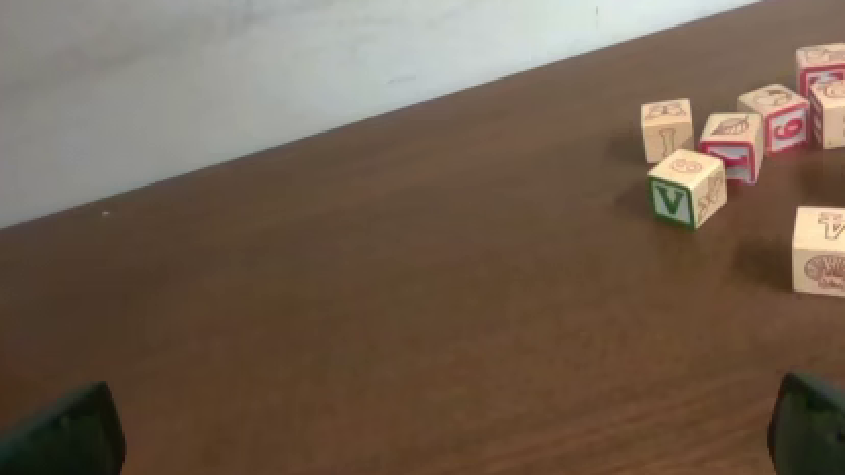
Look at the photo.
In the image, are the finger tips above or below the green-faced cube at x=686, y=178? Below
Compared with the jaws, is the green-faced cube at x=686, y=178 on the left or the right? Right
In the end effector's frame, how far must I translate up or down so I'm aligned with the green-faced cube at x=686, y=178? Down: 8.5 centimetres
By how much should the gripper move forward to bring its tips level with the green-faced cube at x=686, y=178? Approx. 25.2 centimetres
